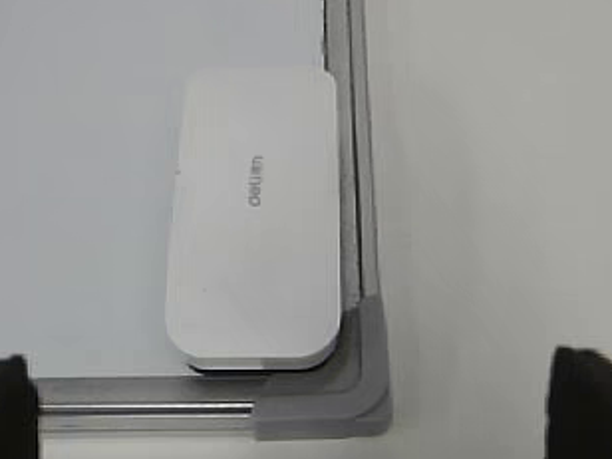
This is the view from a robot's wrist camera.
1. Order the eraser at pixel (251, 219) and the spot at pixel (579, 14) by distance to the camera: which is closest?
the eraser at pixel (251, 219)
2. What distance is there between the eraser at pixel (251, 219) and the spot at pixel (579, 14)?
around 0.196 m
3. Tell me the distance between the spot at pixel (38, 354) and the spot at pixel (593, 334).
around 0.200 m
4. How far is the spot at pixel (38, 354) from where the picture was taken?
around 0.353 m
